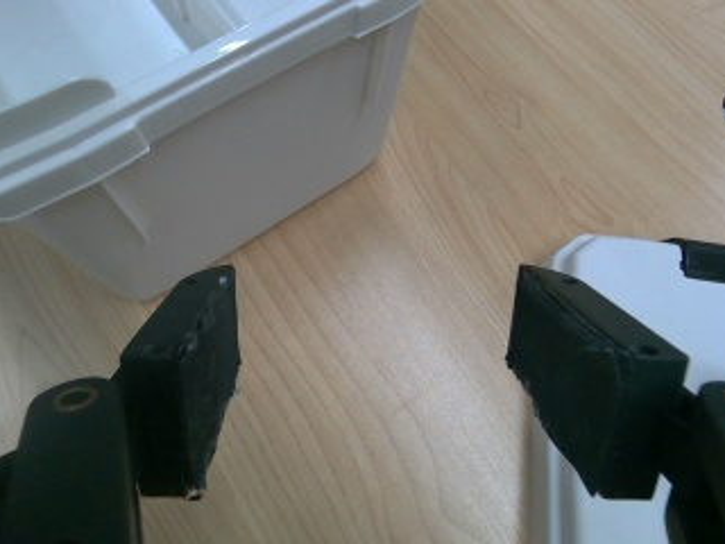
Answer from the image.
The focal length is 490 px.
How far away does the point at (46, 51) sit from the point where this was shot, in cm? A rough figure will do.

28

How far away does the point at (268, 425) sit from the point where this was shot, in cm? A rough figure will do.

22

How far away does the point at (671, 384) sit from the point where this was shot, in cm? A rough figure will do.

7

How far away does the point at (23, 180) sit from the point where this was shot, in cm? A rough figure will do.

12

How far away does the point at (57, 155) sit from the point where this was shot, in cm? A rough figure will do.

12

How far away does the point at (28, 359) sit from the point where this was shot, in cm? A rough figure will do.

22

